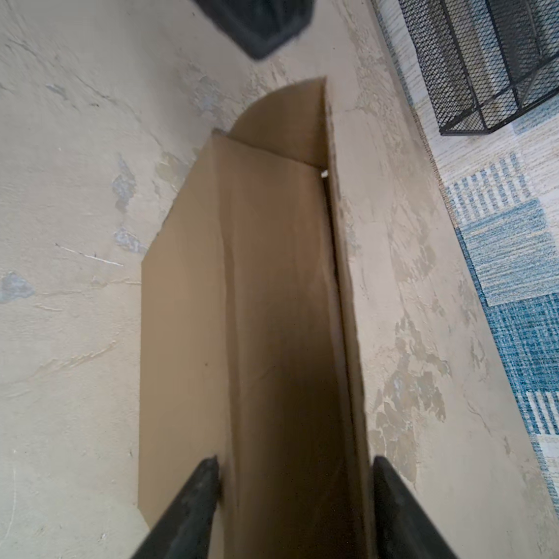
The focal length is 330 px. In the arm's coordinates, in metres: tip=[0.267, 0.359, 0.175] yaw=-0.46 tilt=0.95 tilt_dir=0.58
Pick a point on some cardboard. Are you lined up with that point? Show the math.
Cardboard: at (251, 365)
Spot straight below the gripper: (289, 481)
Offset right in the image ≈ -0.014 m
Offset up in the image ≈ 0.029 m
Image right, in the arm's axes = (cos(yaw), sin(yaw)) = (cos(-0.46), sin(-0.46)) = (0.896, -0.444)
Image up, in the arm's axes = (-sin(yaw), cos(yaw)) = (0.444, 0.896)
Move = offset right × image right + offset up × image up = -0.014 × (0.896, -0.444) + 0.029 × (0.444, 0.896) = (0.000, 0.032) m
New position = tip + move = (0.267, 0.359) + (0.000, 0.032) = (0.267, 0.391) m
Length of the move = √(0.000² + 0.032²) = 0.032 m
Lined up (within 0.02 m)? 0.032 ≥ 0.02, so no
